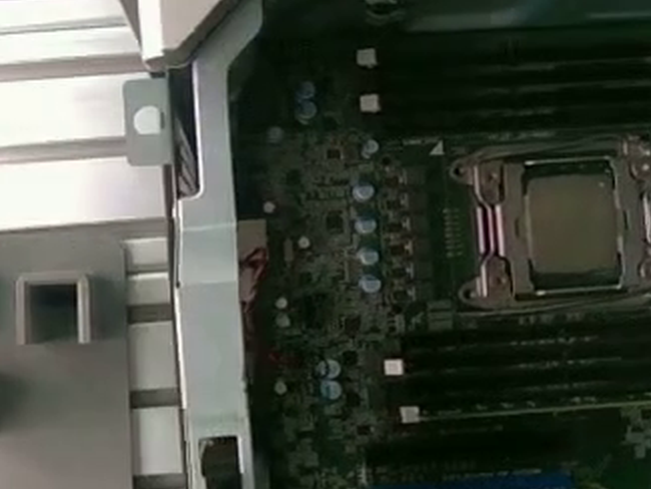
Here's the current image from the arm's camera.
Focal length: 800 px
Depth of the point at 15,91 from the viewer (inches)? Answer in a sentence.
That's 14.4 inches.
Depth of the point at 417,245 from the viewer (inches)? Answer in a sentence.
That's 14.1 inches.
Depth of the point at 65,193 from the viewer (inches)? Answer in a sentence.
That's 14.4 inches.
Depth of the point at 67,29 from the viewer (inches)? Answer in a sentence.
That's 14.6 inches.
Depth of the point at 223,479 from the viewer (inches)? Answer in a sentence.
That's 7.9 inches.
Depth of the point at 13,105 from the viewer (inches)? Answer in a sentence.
That's 14.4 inches.
